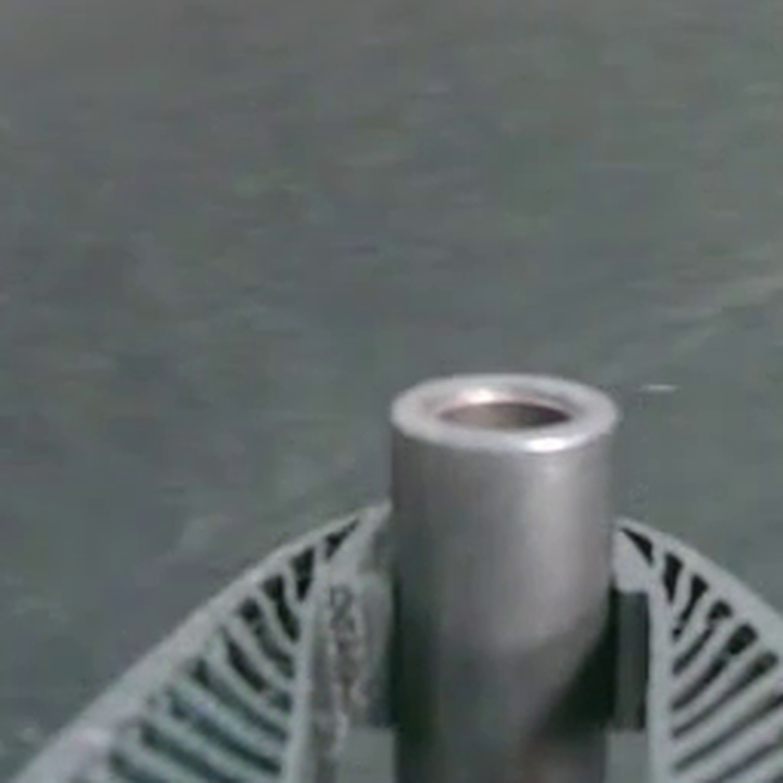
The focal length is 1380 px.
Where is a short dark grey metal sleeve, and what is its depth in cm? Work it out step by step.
Location: (497, 478)
Opposite edges: (393, 608), (613, 608)
Size in the image = 613 - 393 = 220 px
True size ~ 1.9 cm
Depth = focal length * true size / size in the image = 1380 * 1.9 / 220 = 11.9 cm
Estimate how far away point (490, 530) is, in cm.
11.5
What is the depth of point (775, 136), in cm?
33.0
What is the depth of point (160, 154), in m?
0.32
